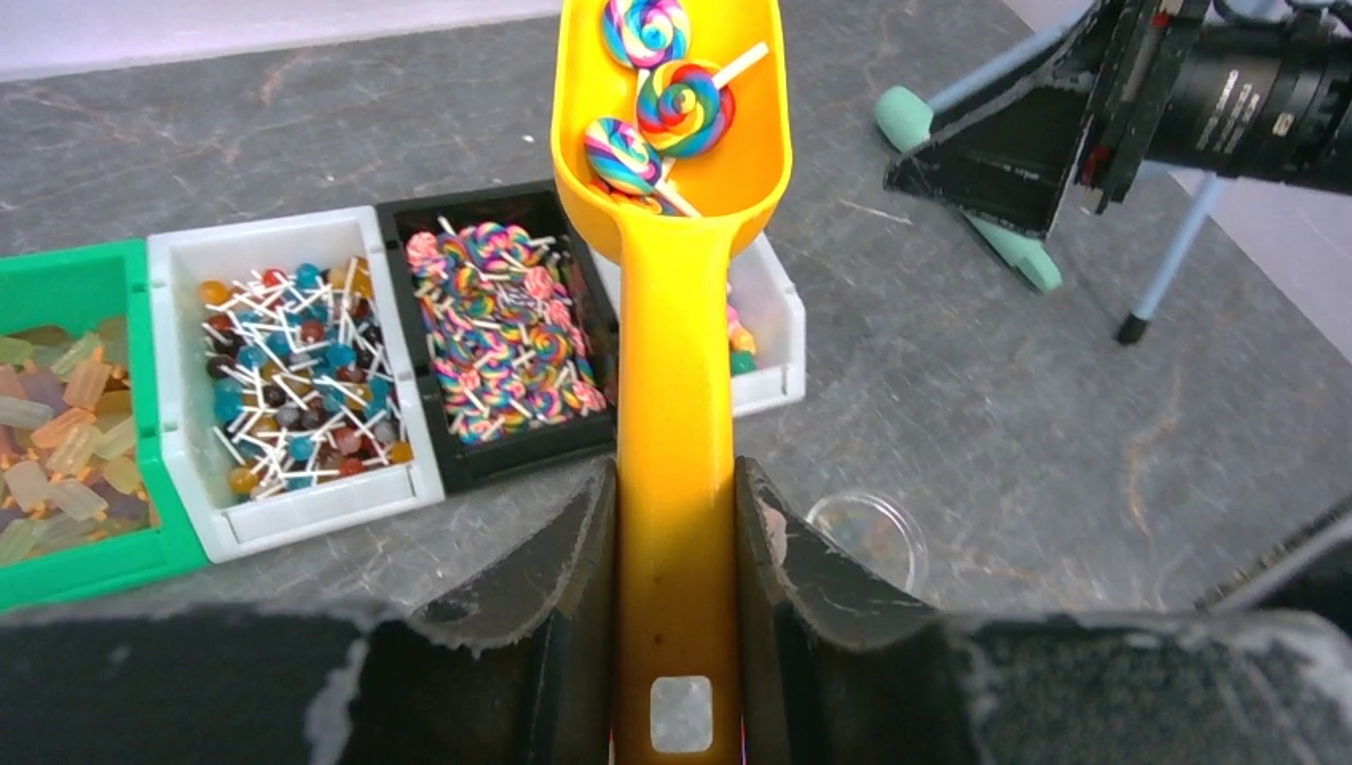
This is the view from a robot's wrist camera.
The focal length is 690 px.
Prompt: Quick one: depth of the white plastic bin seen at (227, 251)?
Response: 40.1 centimetres

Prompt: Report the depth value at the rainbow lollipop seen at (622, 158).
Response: 17.6 centimetres

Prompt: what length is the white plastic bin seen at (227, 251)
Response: 18.7 centimetres

